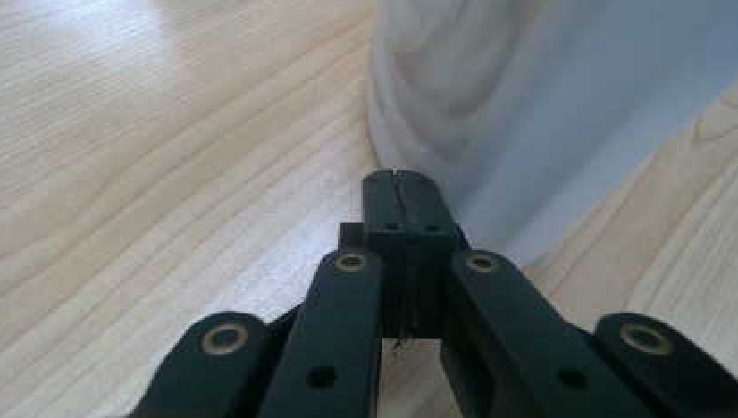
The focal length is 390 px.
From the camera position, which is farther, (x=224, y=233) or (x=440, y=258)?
(x=224, y=233)

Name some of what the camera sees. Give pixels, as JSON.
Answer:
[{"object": "bottle", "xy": [528, 129]}]

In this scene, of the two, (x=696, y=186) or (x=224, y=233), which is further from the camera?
(x=696, y=186)

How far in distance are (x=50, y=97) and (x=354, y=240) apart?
0.12 metres

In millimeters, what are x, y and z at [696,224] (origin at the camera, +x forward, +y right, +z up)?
(134, 114, -5)

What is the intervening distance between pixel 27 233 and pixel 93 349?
42 mm

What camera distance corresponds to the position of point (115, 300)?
0.349ft

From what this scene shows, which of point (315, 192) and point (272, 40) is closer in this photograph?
point (315, 192)

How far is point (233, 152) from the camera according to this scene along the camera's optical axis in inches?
5.10

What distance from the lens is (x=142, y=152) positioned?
4.97 inches

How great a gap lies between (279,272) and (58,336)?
0.193 ft

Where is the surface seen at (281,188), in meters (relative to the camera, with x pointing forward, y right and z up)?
(0.126, -0.028, 0.007)

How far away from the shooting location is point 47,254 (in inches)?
4.33

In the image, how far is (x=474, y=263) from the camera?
77mm

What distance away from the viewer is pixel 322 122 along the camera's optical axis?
13.8 cm

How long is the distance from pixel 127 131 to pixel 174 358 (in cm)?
10.2

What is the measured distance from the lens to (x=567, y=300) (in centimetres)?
11.8

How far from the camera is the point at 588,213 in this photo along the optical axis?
132 mm
